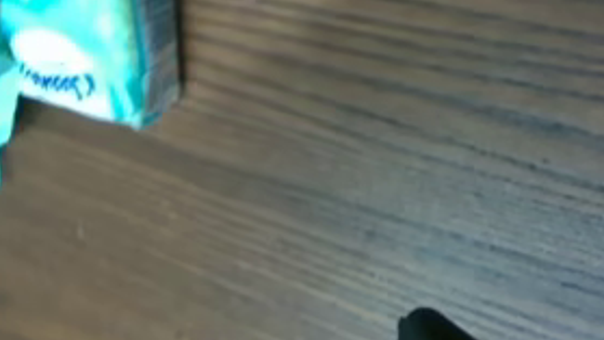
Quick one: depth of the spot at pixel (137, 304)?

24.2cm

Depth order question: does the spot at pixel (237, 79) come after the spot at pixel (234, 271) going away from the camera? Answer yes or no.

no

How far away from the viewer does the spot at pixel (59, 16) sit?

16.4cm

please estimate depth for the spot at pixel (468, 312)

18.8cm

